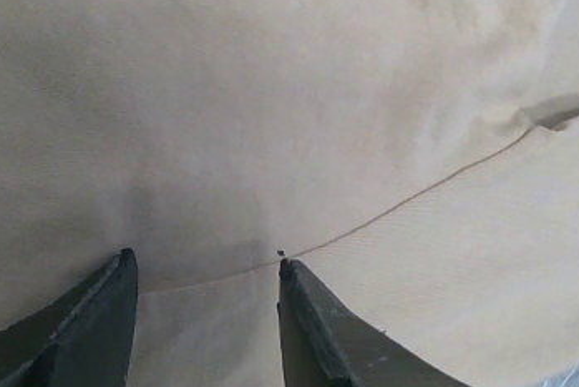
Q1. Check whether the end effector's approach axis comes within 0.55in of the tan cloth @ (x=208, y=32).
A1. nope

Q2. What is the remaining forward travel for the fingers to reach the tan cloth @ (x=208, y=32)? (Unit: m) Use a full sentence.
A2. In the pointing direction, the distance still to close between the jaws and the tan cloth @ (x=208, y=32) is 0.045m.

